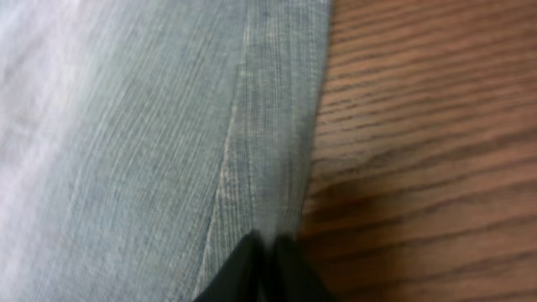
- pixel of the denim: x=126, y=126
